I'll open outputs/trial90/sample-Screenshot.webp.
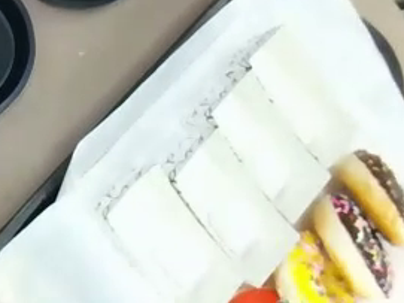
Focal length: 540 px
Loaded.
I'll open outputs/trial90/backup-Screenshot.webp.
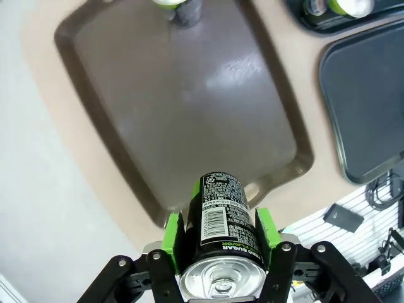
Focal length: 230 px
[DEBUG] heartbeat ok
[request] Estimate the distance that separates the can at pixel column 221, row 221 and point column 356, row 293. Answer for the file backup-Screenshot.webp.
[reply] roughly 8.4 cm
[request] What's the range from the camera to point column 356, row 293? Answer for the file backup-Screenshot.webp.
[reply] roughly 6.3 cm
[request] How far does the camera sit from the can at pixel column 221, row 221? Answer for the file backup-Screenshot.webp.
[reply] roughly 12.9 cm
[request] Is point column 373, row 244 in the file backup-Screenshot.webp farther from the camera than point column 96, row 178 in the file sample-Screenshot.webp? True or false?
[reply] true
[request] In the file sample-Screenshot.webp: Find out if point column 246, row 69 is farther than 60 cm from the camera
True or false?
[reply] false
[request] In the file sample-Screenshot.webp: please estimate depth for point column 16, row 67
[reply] roughly 37.4 cm
